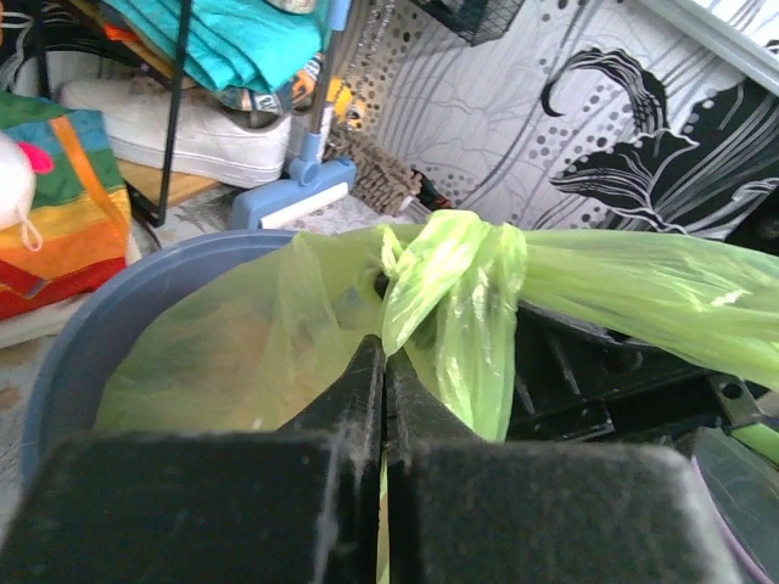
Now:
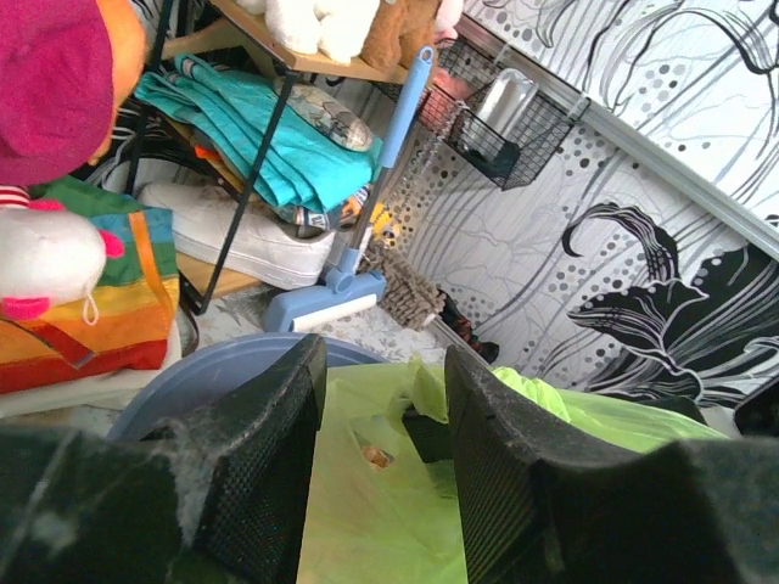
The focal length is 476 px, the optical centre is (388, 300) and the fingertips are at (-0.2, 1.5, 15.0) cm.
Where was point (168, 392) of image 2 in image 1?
[110, 311]
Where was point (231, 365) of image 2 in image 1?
[182, 273]
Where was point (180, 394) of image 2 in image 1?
[127, 311]
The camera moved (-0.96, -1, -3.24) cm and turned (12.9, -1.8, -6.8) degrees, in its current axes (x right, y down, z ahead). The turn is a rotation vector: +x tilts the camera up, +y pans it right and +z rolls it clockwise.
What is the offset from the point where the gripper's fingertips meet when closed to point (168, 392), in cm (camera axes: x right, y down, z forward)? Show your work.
Match in image 1: (110, 311)
Lens distortion: small
With the camera's turn undone = (110, 311) rotated by (-12.9, 1.8, 6.8) degrees = (118, 386)
Parallax in x = 118 - 168 = -50 px
Pixels from centre = 118 - 388 = -270 px
Depth = (focal length * move right - pixels from centre * move ahead) / parallax = (476 * (-0.96) - (-270) * (-3.24)) / (-50) = (-456.96 - 874.8) / (-50) = -1331.76 / (-50) = 26.6 cm
Right of the camera = (x - centre x) * depth / focal length = (168 - 388) * 26.6 / 476 = -12.3 cm
Down from the camera = (y - centre y) * depth / focal length = (392 - 300) * 26.6 / 476 = 5.1 cm
Offset = (right, down, depth) - fingertips = (-12.3, 5.1, 26.6) - (-0.2, 1.5, 15.0) = (-12.1, 3.6, 11.6) cm
Is that point where the fingertips would close? no
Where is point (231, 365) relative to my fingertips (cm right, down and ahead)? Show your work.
Match in image 1: (182, 273)
Lens distortion: small
With the camera's turn undone = (182, 273) rotated by (-12.9, 1.8, 6.8) degrees = (196, 357)
Parallax in x = 196 - 231 = -35 px
Pixels from centre = 196 - 388 = -192 px
Depth = (focal length * move right - pixels from centre * move ahead) / parallax = (476 * (-0.96) - (-192) * (-3.24)) / (-35) = (-456.96 - 622.08) / (-35) = -1079.04 / (-35) = 30.8 cm
Right of the camera = (x - centre x) * depth / focal length = (231 - 388) * 30.8 / 476 = -10.2 cm
Down from the camera = (y - centre y) * depth / focal length = (365 - 300) * 30.8 / 476 = 4.2 cm
Offset = (right, down, depth) - fingertips = (-10.2, 4.2, 30.8) - (-0.2, 1.5, 15.0) = (-10.0, 2.7, 15.8) cm
Is that point where the fingertips would close? no
